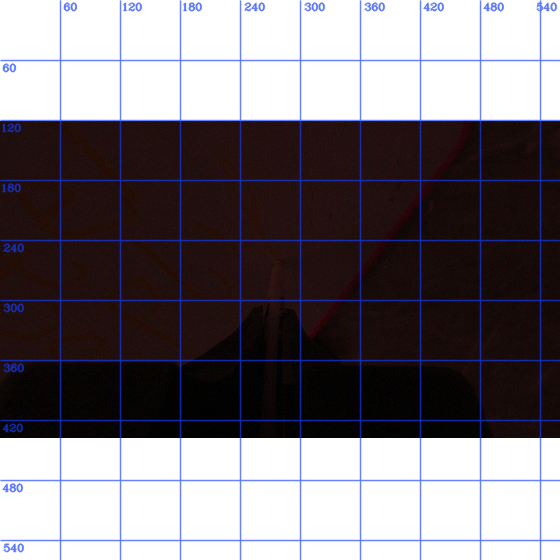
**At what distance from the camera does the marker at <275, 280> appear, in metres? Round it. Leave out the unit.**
0.17

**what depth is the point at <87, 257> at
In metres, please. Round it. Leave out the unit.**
0.15

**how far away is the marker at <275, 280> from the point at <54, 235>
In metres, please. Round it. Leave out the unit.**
0.11

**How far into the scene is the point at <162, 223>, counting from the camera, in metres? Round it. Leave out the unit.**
0.16

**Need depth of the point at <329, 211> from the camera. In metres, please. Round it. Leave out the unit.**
0.17

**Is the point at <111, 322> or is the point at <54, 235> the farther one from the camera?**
point at <111, 322>

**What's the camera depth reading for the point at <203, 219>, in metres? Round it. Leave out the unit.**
0.16

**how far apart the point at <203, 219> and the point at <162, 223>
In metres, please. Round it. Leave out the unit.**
0.02

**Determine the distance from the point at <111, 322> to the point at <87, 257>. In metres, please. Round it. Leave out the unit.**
0.04

